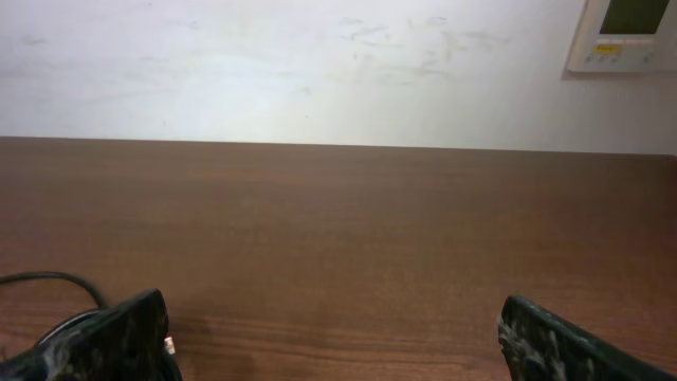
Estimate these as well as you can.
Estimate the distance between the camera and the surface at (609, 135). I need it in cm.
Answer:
59.1
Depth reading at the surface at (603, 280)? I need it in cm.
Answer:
33.8
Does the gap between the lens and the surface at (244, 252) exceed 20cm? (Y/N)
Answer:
Y
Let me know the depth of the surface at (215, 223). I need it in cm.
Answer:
41.8
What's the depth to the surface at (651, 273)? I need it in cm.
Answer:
34.8
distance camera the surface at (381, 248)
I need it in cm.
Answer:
38.2
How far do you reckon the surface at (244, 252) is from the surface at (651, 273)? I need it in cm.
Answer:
42.2
